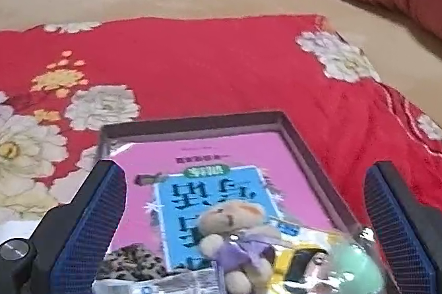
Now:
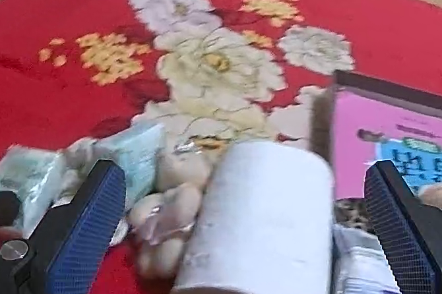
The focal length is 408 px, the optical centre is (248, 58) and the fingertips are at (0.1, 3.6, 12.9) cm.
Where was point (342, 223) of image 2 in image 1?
[104, 276]
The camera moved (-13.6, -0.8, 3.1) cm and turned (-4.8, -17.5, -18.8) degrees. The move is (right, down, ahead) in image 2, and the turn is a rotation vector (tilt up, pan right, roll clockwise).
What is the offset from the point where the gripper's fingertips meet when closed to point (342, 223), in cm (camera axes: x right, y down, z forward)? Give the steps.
Match in image 1: (104, 276)
Lens distortion: too large to triangulate
Depth by eye ≈ 27.6 cm
Right of the camera ≈ 6.9 cm
Down from the camera ≈ 12.1 cm
Offset = (right, down, depth) − fingertips = (6.9, 12.1, 27.6) − (0.1, 3.6, 12.9) = (6.8, 8.5, 14.7) cm
Between the fingers? no
